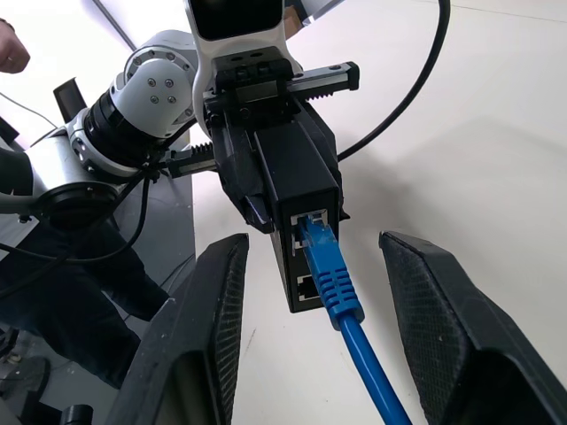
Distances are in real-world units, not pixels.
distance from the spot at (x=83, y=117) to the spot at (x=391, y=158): 24.9 centimetres
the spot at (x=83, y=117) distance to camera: 26.9 centimetres
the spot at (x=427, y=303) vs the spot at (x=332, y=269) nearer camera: the spot at (x=427, y=303)
